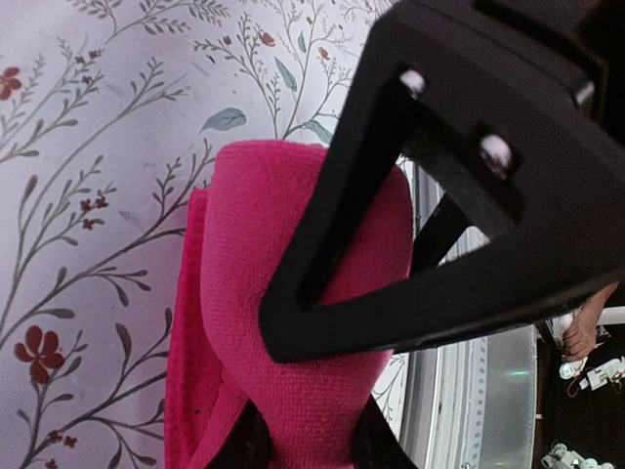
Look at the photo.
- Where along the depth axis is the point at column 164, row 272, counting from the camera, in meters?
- 0.104 meters
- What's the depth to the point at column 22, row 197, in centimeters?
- 7.4 centimeters
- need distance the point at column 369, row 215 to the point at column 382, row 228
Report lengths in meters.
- 0.005 meters
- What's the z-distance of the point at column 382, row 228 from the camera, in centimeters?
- 7.7 centimeters
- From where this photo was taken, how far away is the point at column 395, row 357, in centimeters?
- 18.5 centimeters
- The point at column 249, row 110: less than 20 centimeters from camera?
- Yep
